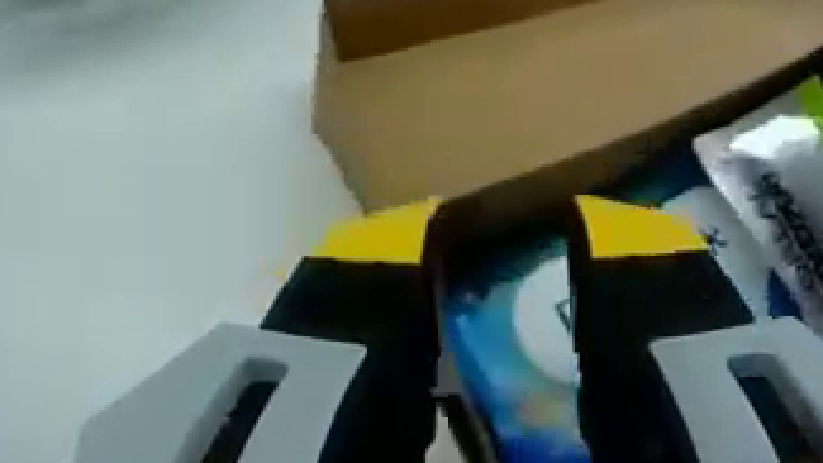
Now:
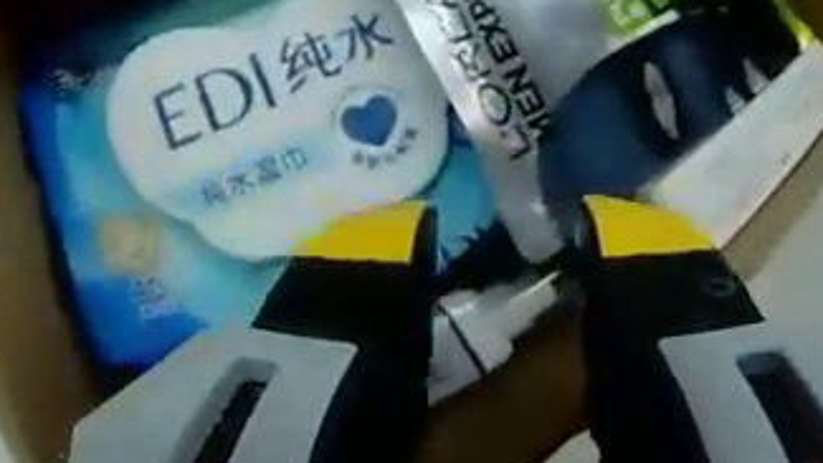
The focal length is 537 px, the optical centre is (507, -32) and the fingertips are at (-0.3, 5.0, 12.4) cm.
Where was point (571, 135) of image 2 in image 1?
out of view
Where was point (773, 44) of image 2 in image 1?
out of view
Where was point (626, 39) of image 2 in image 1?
out of view
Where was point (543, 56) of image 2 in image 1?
out of view
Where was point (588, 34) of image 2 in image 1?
out of view
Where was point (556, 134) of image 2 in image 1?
out of view
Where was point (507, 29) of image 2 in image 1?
[808, 225]
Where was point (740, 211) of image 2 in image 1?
out of view
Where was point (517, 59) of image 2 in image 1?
[815, 245]
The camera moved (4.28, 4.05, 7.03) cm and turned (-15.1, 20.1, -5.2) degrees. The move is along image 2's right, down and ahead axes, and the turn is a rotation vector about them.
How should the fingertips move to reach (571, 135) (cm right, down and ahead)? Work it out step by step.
In image 1: out of view, so can't triangulate
Depth: about 14.2 cm
Right of the camera: about 1.7 cm
Down from the camera: about 4.6 cm
Offset = (right, down, depth) - fingertips = (1.7, 4.6, 14.2) - (-0.3, 5.0, 12.4) = (2.0, -0.4, 1.8) cm
Between the fingers? no
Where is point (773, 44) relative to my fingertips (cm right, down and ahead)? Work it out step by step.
In image 1: out of view, so can't triangulate
Depth: about 19.2 cm
Right of the camera: about 10.5 cm
Down from the camera: about 3.0 cm
Offset = (right, down, depth) - fingertips = (10.5, 3.0, 19.2) - (-0.3, 5.0, 12.4) = (10.8, -2.0, 6.8) cm
Between the fingers? no
